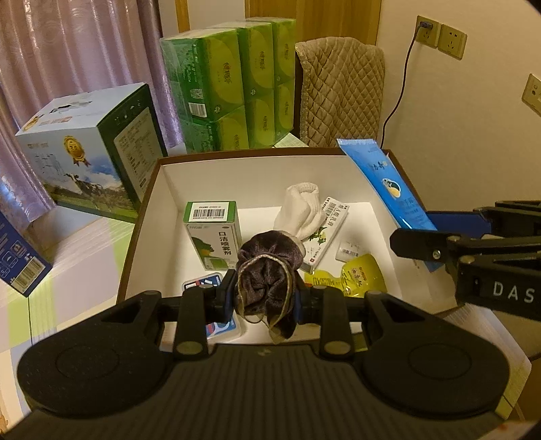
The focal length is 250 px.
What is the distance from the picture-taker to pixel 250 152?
333 mm

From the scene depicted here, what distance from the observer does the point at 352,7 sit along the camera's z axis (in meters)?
0.510

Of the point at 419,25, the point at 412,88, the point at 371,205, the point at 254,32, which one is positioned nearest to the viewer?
the point at 254,32

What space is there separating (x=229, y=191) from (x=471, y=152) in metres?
0.735

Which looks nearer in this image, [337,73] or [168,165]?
[168,165]

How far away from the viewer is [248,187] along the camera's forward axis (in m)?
0.380

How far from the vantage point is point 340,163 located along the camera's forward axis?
1.152 ft

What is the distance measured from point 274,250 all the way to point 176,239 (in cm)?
26.9

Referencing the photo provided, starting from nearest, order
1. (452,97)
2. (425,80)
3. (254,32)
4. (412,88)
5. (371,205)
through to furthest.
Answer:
1. (254,32)
2. (371,205)
3. (452,97)
4. (425,80)
5. (412,88)

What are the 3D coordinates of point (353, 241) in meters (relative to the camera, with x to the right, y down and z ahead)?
(0.138, 0.041, 0.374)

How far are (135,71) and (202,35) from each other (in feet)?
3.247

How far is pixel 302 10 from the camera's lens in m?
0.456

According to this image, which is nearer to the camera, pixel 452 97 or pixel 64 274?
pixel 64 274

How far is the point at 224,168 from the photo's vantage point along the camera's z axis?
348 mm

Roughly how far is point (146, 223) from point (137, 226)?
21mm

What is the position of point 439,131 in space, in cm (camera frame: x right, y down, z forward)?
(56.7, -27.1, 64.3)

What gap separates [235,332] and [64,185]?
39.8cm

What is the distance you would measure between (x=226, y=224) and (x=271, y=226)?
144mm

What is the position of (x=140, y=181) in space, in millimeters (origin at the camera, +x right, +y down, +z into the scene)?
(-195, -53, 360)

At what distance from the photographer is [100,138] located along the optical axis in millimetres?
258

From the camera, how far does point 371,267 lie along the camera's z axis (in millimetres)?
307

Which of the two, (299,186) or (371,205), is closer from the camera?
(299,186)

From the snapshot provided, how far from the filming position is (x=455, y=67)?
48.2 cm
